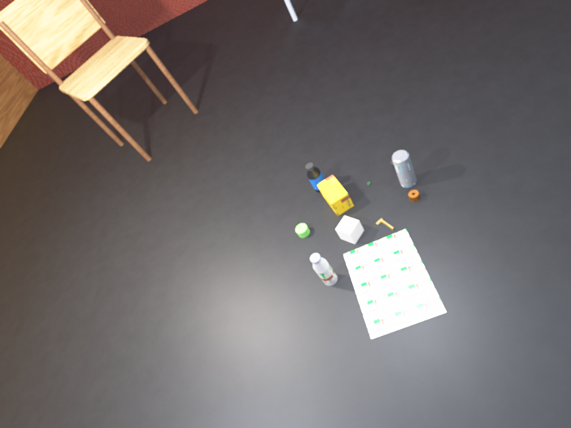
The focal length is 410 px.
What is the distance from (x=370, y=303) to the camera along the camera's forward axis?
1178 millimetres

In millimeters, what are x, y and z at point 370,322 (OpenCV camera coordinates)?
(236, 304, 1143)

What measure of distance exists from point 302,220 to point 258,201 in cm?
25.0

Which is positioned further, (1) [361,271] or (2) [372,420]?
(1) [361,271]

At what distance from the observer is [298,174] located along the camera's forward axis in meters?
1.643

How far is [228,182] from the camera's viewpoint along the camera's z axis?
1813 millimetres

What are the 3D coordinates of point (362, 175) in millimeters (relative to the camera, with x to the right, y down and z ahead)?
(281, -139, 1488)

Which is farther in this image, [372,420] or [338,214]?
[338,214]

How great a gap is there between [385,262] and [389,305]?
140 millimetres

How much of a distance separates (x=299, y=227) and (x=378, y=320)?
438mm

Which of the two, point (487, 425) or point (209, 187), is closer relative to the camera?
point (487, 425)

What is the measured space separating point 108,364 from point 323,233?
902 mm

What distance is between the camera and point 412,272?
3.868 ft

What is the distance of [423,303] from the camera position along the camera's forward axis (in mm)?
1111

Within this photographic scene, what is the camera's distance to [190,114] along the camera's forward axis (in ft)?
7.716

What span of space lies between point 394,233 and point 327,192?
0.883 feet

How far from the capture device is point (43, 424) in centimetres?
143.2

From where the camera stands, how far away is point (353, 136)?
64.45 inches

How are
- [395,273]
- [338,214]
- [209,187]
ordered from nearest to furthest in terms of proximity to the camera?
1. [395,273]
2. [338,214]
3. [209,187]

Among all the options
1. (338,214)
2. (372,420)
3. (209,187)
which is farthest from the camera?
(209,187)

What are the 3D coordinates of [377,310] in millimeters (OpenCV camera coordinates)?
(261, 273, 1155)

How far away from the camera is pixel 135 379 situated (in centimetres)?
137.9

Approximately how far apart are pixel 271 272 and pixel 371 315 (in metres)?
0.390
